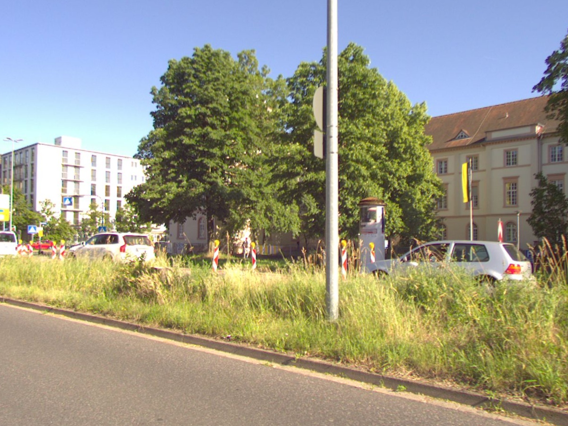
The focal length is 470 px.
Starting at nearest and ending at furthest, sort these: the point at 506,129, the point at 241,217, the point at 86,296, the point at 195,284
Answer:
the point at 195,284
the point at 86,296
the point at 241,217
the point at 506,129

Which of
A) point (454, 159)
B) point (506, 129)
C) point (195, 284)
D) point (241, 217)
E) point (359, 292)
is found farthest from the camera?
point (454, 159)

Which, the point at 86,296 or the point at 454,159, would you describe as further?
the point at 454,159

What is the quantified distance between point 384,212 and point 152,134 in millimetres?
19095

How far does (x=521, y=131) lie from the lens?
170 feet

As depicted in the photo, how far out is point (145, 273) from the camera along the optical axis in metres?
8.32

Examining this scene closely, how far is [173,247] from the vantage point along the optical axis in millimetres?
47581

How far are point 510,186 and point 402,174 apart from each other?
13021mm

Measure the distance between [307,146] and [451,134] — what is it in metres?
37.6

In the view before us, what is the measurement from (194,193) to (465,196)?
29326mm

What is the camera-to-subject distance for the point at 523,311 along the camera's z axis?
5644 millimetres

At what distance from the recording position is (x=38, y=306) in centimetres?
928

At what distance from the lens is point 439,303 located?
605cm

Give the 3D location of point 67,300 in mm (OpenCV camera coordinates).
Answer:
(-4244, 1675, 8991)

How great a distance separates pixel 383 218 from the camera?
26.7 m

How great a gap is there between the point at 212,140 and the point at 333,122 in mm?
29884

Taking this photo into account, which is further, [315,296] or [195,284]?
[195,284]

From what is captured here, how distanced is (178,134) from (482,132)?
37900 mm

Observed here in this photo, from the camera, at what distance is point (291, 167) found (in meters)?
26.4

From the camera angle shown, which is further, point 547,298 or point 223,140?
point 223,140

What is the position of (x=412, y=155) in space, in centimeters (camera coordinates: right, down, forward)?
(1332, -581, 5042)

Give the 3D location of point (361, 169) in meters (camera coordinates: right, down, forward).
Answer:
(4.04, -2.24, 25.27)

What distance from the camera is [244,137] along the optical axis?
36906mm
